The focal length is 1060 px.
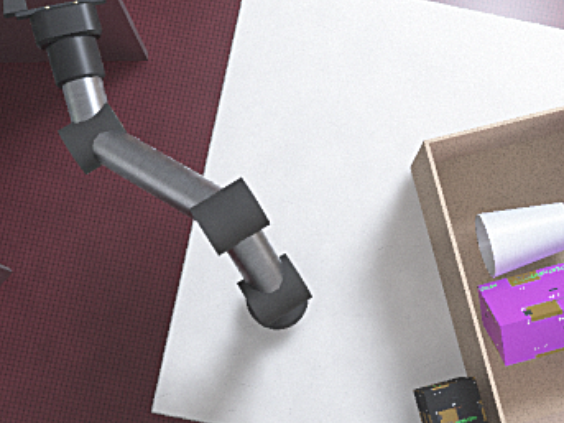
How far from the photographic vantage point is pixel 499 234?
4.440 ft

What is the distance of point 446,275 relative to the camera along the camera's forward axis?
1376 millimetres

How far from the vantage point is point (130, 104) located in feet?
6.909

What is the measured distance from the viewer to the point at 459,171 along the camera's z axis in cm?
145.2

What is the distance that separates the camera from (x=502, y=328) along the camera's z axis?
1305mm

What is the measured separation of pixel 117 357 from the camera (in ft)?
6.671

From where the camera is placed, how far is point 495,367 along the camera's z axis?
4.631 ft

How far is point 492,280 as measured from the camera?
142.9cm
